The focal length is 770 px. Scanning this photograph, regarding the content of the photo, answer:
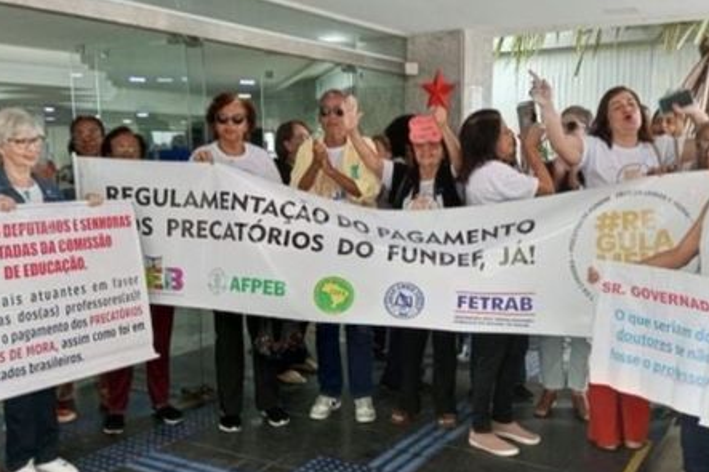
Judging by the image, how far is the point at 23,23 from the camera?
4803 mm

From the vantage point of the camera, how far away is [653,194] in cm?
303

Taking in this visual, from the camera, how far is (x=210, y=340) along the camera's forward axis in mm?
4668

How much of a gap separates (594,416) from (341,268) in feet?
4.30

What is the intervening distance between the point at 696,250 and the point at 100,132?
2.85 meters

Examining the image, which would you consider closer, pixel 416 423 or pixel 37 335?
pixel 37 335

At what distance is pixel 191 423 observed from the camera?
148 inches

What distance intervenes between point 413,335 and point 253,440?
34.9 inches

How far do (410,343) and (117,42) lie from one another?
2.53 meters

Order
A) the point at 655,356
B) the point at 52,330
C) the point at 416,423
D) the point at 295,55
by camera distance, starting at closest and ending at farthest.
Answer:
1. the point at 655,356
2. the point at 52,330
3. the point at 416,423
4. the point at 295,55

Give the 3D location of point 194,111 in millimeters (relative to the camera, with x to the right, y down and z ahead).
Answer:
(-991, -772, 4801)

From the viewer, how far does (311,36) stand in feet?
19.7

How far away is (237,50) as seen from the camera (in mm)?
5261

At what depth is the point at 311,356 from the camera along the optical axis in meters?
4.83

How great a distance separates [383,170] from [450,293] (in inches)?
28.5

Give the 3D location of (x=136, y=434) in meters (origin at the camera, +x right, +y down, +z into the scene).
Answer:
(-1.03, 0.94, 3.62)

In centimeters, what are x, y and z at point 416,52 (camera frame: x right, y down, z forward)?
(58, -169, 715)

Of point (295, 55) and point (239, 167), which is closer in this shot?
point (239, 167)

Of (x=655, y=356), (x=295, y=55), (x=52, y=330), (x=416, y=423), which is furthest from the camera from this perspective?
(x=295, y=55)

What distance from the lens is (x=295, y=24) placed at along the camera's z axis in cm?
582

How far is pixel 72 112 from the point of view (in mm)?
4522

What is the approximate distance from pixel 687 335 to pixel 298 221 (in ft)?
5.55
